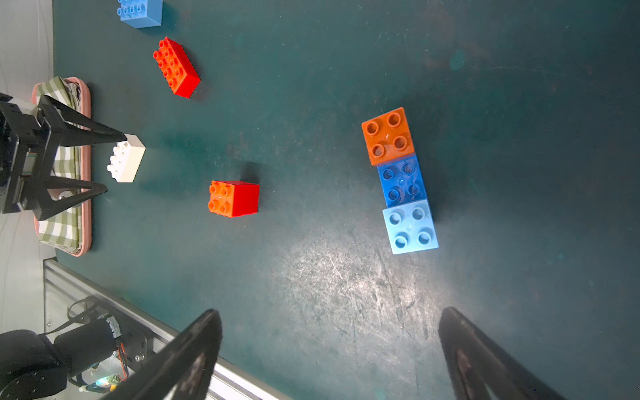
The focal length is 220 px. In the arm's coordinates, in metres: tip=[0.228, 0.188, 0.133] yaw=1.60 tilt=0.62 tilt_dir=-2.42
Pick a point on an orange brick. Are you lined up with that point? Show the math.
Orange brick: at (387, 135)
Going straight down, the gripper lands at: (379, 255)
Gap right in the picture ≈ 0.015 m
Gap up in the picture ≈ 0.093 m
Picture right, in the arm's axes = (cos(yaw), sin(yaw)) = (cos(1.60), sin(1.60)) = (-0.029, 1.000)
Picture up, in the arm's axes = (-sin(yaw), cos(yaw)) = (-1.000, -0.029)
Move = gap right × picture right + gap up × picture up = 0.015 × (-0.029, 1.000) + 0.093 × (-1.000, -0.029) = (-0.093, 0.012) m
New position = tip + move = (0.228, 0.188) + (-0.093, 0.012) = (0.135, 0.200) m
Length of the move = √((-0.093)² + 0.012²) = 0.094 m
Lined up (within 0.02 m)? 0.094 ≥ 0.02, so no
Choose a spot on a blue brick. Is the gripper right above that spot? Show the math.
Blue brick: at (407, 218)
Going straight down, the gripper lands at: (379, 255)
Gap right in the picture ≈ 0.028 m
Gap up in the picture ≈ 0.036 m
Picture right, in the arm's axes = (cos(yaw), sin(yaw)) = (cos(1.60), sin(1.60)) = (-0.029, 1.000)
Picture up, in the arm's axes = (-sin(yaw), cos(yaw)) = (-1.000, -0.029)
Move = gap right × picture right + gap up × picture up = 0.028 × (-0.029, 1.000) + 0.036 × (-1.000, -0.029) = (-0.037, 0.027) m
New position = tip + move = (0.228, 0.188) + (-0.037, 0.027) = (0.191, 0.215) m
Length of the move = √((-0.037)² + 0.027²) = 0.046 m
Lined up (within 0.02 m)? 0.046 ≥ 0.02, so no
